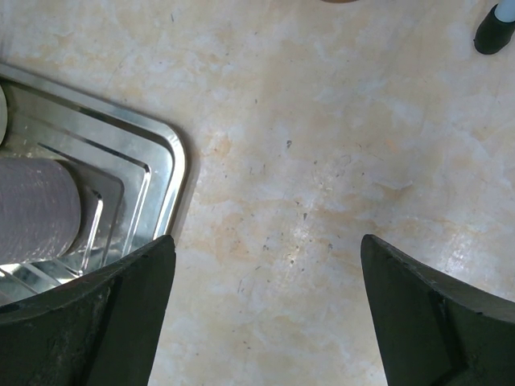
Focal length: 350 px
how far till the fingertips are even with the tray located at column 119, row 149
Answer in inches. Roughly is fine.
About 6 inches along the axis.

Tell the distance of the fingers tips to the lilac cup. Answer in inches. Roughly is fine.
It's 10 inches.

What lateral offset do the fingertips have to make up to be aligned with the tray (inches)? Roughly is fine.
Roughly 6 inches to the left.

